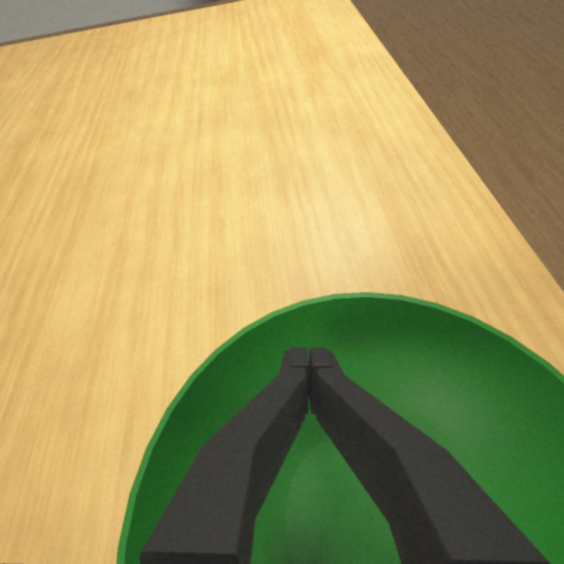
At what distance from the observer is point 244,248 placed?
277 mm

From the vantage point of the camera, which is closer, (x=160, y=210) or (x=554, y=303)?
(x=554, y=303)

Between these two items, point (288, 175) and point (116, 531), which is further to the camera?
point (288, 175)

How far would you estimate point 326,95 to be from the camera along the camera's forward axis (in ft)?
1.306

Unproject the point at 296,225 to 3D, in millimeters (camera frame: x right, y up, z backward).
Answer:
(12, 48, -285)

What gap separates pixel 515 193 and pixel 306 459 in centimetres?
178.7

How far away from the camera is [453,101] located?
201.0 cm

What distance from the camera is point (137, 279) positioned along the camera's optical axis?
0.271 meters

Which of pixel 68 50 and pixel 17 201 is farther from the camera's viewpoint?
pixel 68 50

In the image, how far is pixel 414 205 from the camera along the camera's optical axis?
0.924 ft

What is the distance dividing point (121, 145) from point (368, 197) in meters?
0.288

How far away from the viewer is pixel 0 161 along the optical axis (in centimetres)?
39.8

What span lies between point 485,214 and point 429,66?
2.576 m

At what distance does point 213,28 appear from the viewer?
0.559 meters

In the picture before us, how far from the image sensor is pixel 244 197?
31.2 cm

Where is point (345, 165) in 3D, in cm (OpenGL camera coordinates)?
(6.1, 11.1, -32.1)

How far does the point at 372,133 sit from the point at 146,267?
0.841ft
